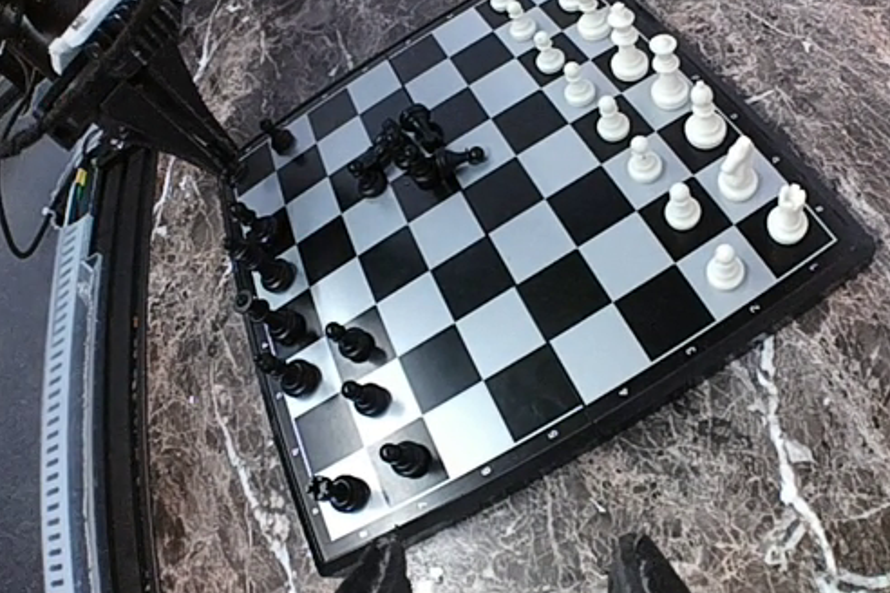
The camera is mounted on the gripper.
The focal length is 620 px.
Operator: How far left/right must the TCP travel to sit in line with the small black pawn at (353,342)? Say it as you would aloud.
Robot: left three inches
Operator: How much farther forward along the gripper's pointing direction is the small black pawn at (353,342) than the fingertips? Say it as you would aloud.
Robot: seven inches
